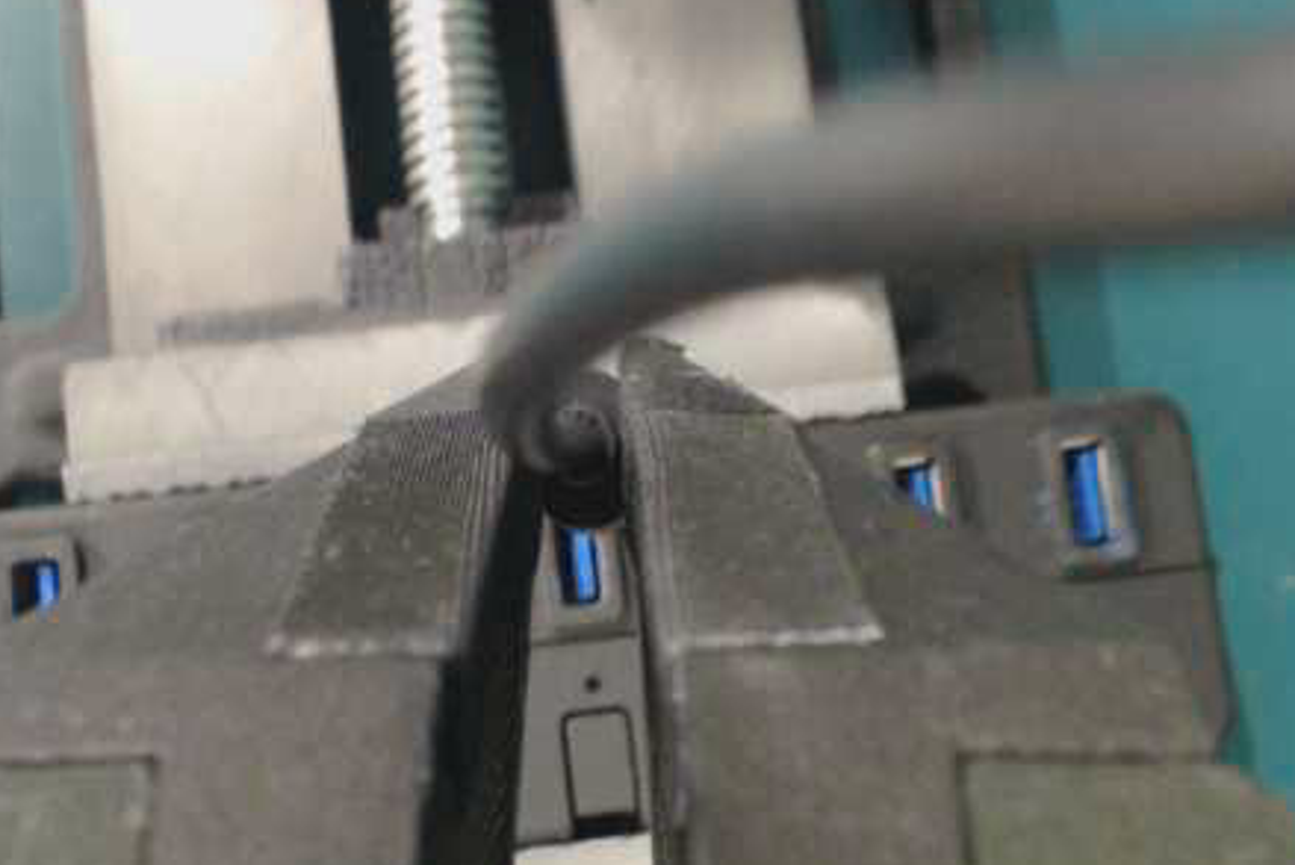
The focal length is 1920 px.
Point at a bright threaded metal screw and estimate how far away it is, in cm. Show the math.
Pixel: (452, 116)
Opposite edges: (392, 10), (486, 0)
Size in the image = √((486 - 392)² + (10 - 0)²) = 95 px
True size ≈ 1.2 cm
Distance from the camera = focal length · true size / size in the image = 1920 · 1.2 / 95 = 24.3 cm
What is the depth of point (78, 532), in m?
0.22
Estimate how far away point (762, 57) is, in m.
0.26
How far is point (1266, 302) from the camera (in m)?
0.29
